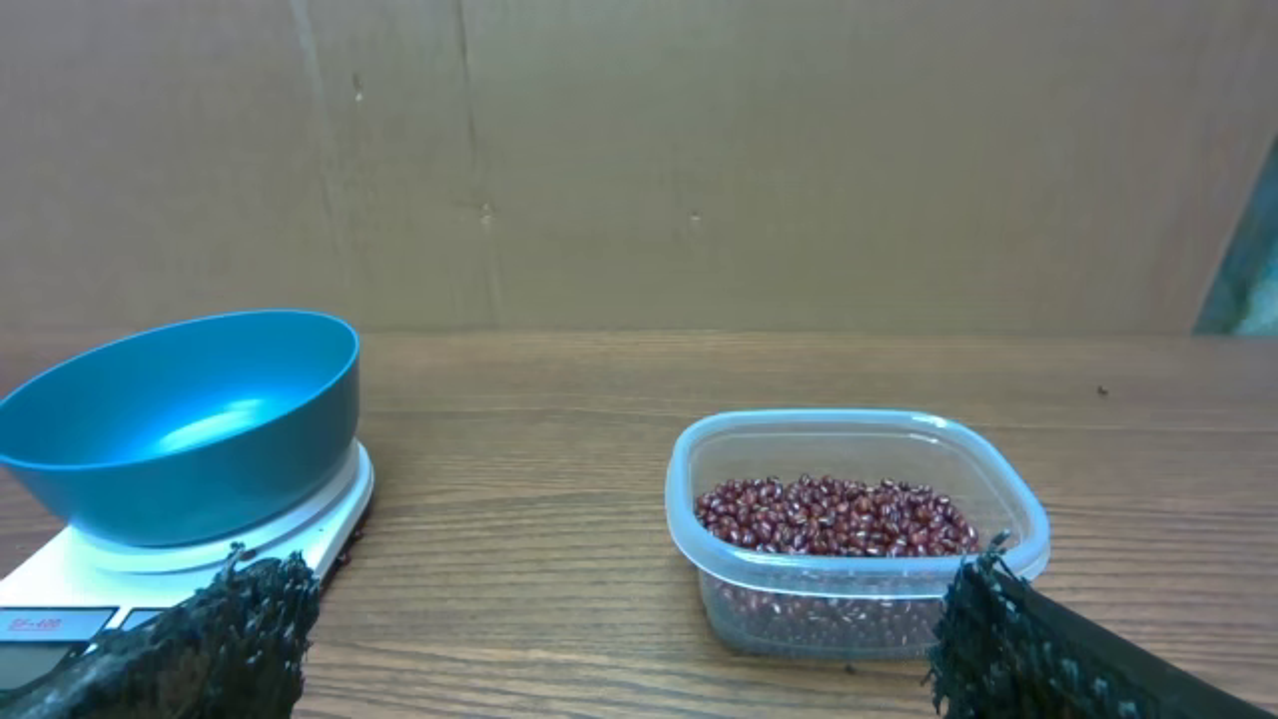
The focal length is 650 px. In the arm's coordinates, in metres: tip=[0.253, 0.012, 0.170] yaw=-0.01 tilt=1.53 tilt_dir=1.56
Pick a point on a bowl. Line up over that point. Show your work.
Bowl: pixel (795, 606)
Going straight down, the gripper lands: below the picture
Offset right in the picture ≈ 0.062 m
Offset up in the picture ≈ 0.119 m
Picture right, in the arm's axes = (cos(yaw), sin(yaw)) = (cos(-0.01), sin(-0.01)) = (1.000, -0.010)
Picture up, in the arm's axes = (-sin(yaw), cos(yaw)) = (0.010, 1.000)
Move = offset right × picture right + offset up × picture up = 0.062 × (1.000, -0.010) + 0.119 × (0.010, 1.000) = (0.063, 0.118) m
New position = tip + move = (0.253, 0.012) + (0.063, 0.118) = (0.316, 0.130) m
Length of the move = √(0.063² + 0.118²) = 0.134 m
Already lined up (within 0.02 m)? 0.134 ≥ 0.02, so no
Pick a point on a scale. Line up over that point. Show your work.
Scale: pixel (90, 586)
Going straight down, the gripper lands: below the picture
Offset right in the picture ≈ -0.270 m
Offset up in the picture ≈ 0.158 m
Picture right, in the arm's axes = (cos(yaw), sin(yaw)) = (cos(-0.01), sin(-0.01)) = (1.000, -0.010)
Picture up, in the arm's axes = (-sin(yaw), cos(yaw)) = (0.010, 1.000)
Move = offset right × picture right + offset up × picture up = -0.270 × (1.000, -0.010) + 0.158 × (0.010, 1.000) = (-0.268, 0.161) m
New position = tip + move = (0.253, 0.012) + (-0.268, 0.161) = (-0.015, 0.173) m
Length of the move = √((-0.268)² + 0.161²) = 0.313 m
Already lined up (within 0.02 m)? 0.313 ≥ 0.02, so no
